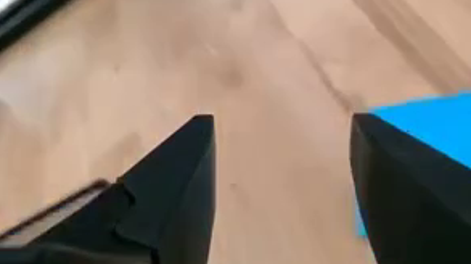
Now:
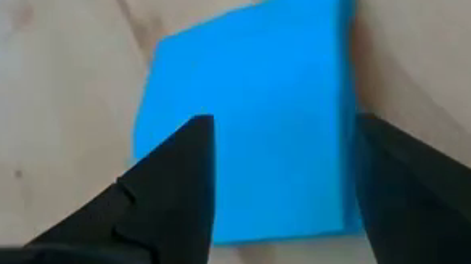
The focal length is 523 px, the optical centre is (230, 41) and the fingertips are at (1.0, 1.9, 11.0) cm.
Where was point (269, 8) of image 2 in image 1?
[455, 101]
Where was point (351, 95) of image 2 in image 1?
out of view
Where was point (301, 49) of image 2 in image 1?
out of view
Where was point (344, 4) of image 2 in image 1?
out of view
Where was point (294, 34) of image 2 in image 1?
out of view
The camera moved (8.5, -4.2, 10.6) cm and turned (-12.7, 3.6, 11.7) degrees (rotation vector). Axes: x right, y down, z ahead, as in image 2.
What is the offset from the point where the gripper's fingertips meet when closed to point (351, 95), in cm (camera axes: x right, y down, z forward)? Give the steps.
In image 1: out of view, so can't triangulate
Depth by eye ≈ 13.5 cm
Right of the camera = (x − centre x) × depth ÷ focal length = (351 − 230) × 13.5 ÷ 523 = 3.1 cm
Down from the camera = (y − centre y) × depth ÷ focal length = (95 − 41) × 13.5 ÷ 523 = 1.4 cm
From the fingertips = (right, down, depth) − fingertips = (3.1, 1.4, 13.5) − (1.0, 1.9, 11.0) = (2.1, -0.5, 2.5) cm
Would closing now pinch that exact spot? no
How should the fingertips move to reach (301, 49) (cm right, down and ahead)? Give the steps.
In image 1: out of view, so can't triangulate
Depth by eye ≈ 14.6 cm
Right of the camera = (x − centre x) × depth ÷ focal length = (301 − 230) × 14.6 ÷ 523 = 2.0 cm
Down from the camera = (y − centre y) × depth ÷ focal length = (49 − 41) × 14.6 ÷ 523 = 0.2 cm
From the fingertips = (right, down, depth) − fingertips = (2.0, 0.2, 14.6) − (1.0, 1.9, 11.0) = (1.0, -1.7, 3.6) cm
Would closing now pinch that exact spot? no
